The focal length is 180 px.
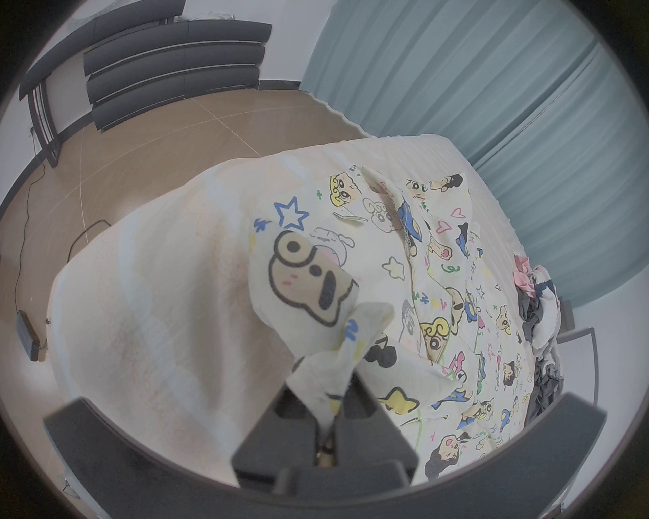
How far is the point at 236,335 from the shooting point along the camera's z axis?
7.9 cm

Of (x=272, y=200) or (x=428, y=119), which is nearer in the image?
(x=272, y=200)

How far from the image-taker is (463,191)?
8.10 inches

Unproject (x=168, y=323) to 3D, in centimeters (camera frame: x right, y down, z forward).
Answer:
(-8.0, 3.3, 6.9)

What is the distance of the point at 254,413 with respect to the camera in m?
0.064

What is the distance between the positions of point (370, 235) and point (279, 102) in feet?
5.192

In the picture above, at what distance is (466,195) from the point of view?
208mm

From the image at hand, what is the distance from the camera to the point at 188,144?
0.601 meters

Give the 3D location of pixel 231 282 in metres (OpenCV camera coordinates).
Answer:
(-0.052, 0.013, 0.091)

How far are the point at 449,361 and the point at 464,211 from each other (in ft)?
0.697

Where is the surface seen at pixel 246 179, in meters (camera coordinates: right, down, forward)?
(-0.064, -0.066, 0.132)

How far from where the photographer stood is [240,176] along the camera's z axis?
0.433ft

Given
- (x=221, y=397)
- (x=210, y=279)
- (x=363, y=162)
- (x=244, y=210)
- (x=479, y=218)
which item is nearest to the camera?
(x=221, y=397)

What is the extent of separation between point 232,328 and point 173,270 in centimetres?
4.8

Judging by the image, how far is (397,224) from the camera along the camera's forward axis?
0.172 metres

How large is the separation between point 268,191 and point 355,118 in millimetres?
1685

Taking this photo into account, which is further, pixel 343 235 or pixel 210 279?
pixel 343 235

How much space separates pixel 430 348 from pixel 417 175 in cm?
29.0

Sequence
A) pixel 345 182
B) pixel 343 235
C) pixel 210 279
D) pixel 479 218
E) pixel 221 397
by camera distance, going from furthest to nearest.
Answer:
pixel 479 218, pixel 345 182, pixel 343 235, pixel 210 279, pixel 221 397

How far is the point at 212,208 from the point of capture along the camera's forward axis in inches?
4.21

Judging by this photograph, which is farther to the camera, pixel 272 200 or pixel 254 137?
pixel 254 137

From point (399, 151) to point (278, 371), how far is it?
0.400 meters

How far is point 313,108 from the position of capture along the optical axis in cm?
121.7
